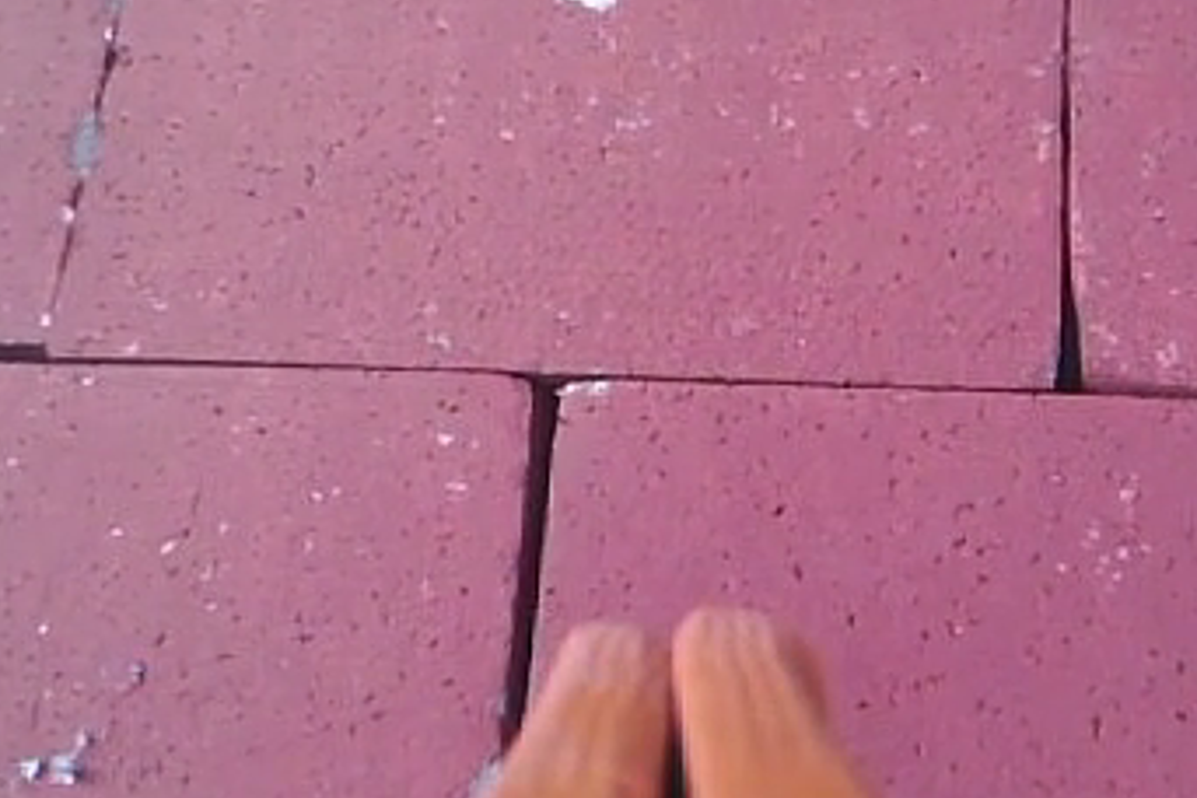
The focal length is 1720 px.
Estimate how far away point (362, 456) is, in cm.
39.6
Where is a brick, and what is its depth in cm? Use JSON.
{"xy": [565, 152], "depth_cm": 41.4}
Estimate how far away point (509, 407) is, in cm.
39.5
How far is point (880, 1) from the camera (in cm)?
41.6
